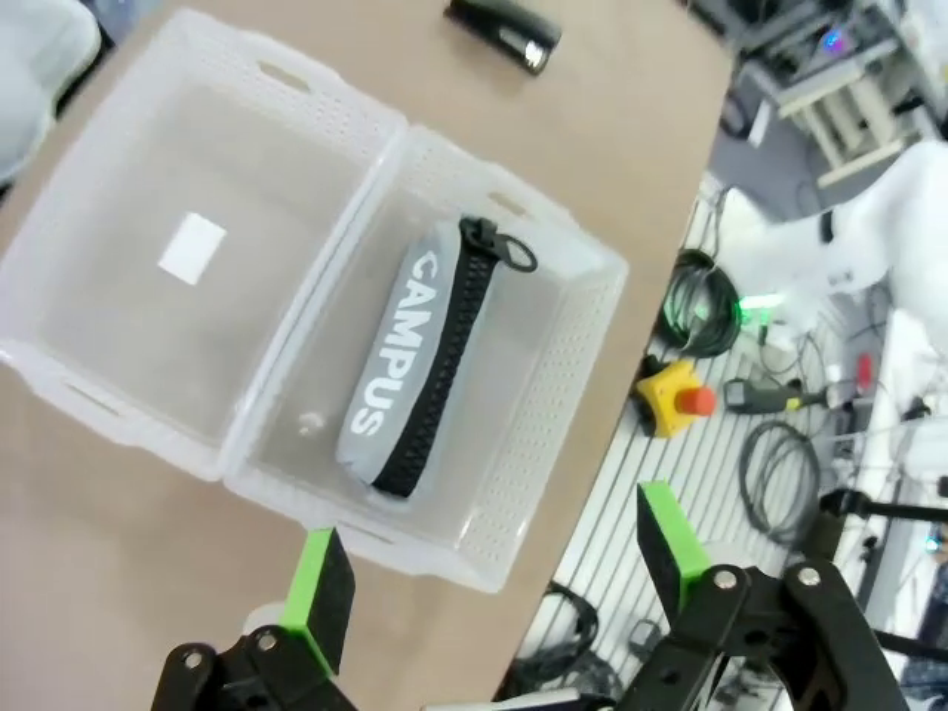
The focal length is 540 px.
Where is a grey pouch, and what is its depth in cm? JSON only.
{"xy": [396, 408], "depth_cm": 36.2}
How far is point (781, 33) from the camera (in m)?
1.647
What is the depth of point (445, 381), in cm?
35.6
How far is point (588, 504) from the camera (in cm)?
65.5
